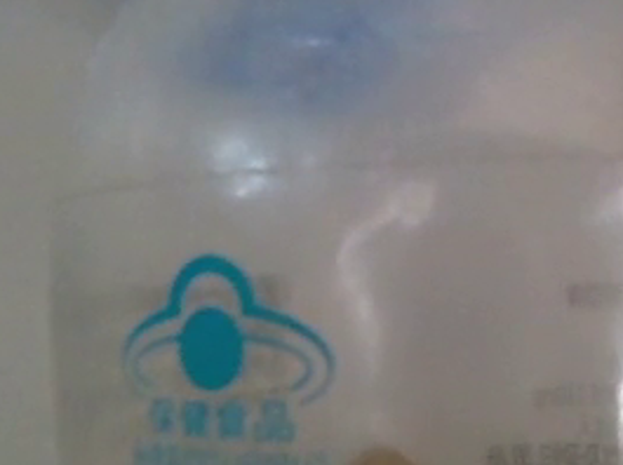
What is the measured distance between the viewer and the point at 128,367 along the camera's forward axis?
0.204 ft

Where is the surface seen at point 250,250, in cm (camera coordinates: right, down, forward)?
(-0.4, 0.1, 5.8)

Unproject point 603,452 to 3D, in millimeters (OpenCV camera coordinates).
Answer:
(17, 13, 52)

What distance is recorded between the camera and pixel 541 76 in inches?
2.31

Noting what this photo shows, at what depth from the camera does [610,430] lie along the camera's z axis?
52mm

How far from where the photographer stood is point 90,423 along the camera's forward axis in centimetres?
6.5

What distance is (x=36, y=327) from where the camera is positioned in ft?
0.459

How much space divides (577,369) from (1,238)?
10.9 cm

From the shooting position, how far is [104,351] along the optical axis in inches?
2.51

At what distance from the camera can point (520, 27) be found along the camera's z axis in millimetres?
62

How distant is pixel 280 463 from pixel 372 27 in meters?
0.030

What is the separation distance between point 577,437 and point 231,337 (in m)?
0.022

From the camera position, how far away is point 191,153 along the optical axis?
6.3 centimetres
